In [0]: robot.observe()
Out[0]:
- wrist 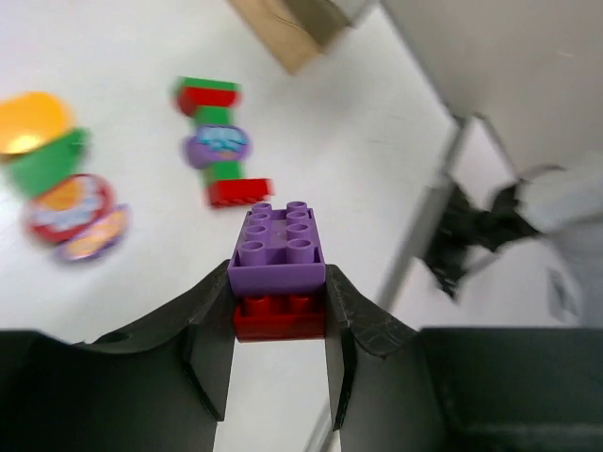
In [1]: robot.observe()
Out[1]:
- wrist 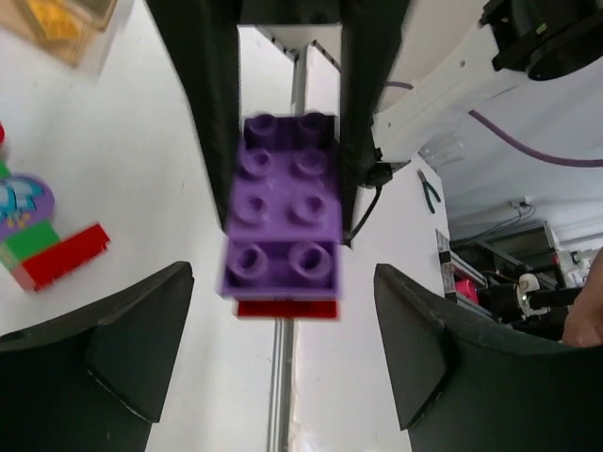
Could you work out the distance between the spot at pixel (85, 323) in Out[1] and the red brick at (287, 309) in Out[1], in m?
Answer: 0.053 m.
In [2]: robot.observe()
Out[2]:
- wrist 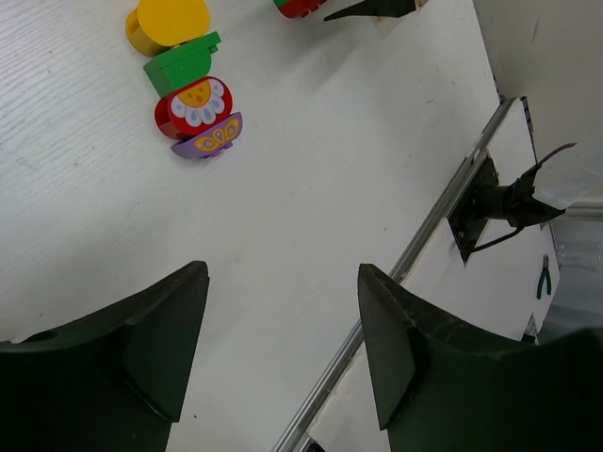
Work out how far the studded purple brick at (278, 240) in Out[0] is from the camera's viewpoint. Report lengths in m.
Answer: 0.143 m.
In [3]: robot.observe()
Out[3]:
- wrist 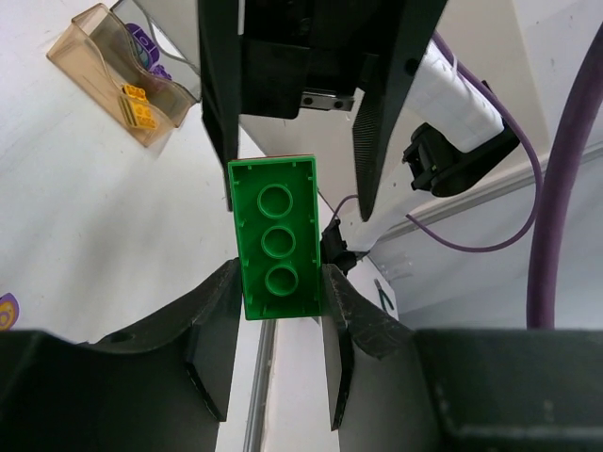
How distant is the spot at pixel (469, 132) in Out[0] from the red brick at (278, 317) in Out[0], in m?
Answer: 0.766 m.
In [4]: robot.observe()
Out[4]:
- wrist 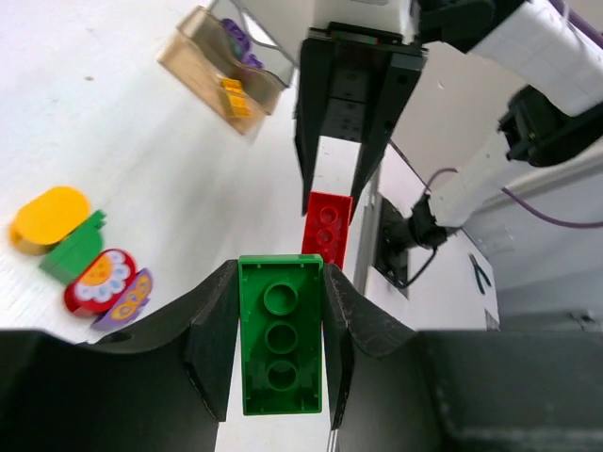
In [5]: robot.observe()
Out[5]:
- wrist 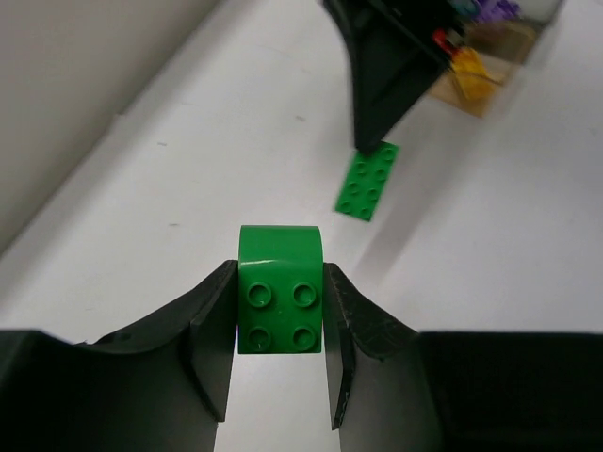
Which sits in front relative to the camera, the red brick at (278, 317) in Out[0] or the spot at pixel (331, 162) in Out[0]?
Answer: The red brick at (278, 317) in Out[0].
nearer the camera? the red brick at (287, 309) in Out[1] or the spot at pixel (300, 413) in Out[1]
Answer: The red brick at (287, 309) in Out[1].
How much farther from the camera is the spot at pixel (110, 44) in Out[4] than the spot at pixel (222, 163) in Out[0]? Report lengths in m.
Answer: 0.085 m.
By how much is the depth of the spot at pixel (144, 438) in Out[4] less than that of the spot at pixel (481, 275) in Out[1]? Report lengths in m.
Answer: 1.010 m.
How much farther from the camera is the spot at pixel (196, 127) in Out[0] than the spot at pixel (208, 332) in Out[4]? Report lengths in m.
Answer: 0.286 m.
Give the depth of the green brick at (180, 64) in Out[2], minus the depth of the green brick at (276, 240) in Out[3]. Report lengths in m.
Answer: 0.158 m.
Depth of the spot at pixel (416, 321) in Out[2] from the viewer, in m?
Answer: 0.086 m.
